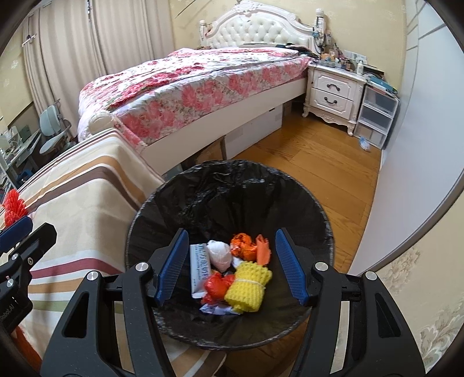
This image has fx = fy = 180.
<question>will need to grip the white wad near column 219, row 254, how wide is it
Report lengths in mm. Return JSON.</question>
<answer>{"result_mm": 36}</answer>
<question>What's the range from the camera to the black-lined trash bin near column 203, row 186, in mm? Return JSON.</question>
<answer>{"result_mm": 287}</answer>
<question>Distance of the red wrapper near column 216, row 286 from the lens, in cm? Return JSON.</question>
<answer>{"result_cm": 22.5}</answer>
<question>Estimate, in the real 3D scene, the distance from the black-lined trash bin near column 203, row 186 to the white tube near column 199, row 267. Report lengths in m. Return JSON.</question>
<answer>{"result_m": 0.130}</answer>
